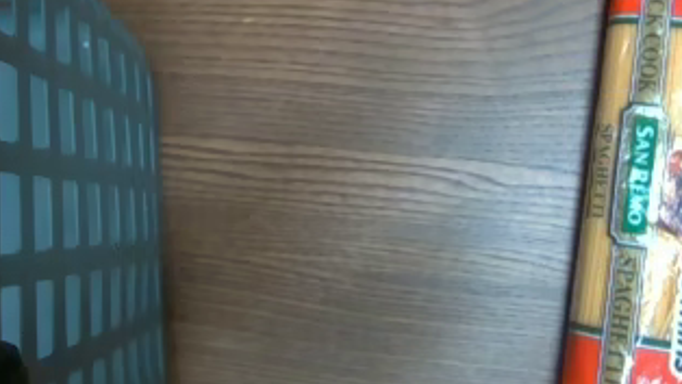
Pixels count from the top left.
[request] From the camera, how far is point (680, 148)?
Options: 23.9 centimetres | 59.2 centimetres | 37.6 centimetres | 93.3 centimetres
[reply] 37.6 centimetres
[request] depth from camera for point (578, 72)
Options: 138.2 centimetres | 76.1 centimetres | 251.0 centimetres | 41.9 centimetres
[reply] 41.9 centimetres
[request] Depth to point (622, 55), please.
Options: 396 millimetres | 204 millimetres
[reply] 396 millimetres
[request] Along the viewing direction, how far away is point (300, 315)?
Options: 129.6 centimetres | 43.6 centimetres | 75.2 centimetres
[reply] 43.6 centimetres
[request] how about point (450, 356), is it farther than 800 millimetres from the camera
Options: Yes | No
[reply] No
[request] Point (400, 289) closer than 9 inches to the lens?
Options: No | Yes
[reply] No
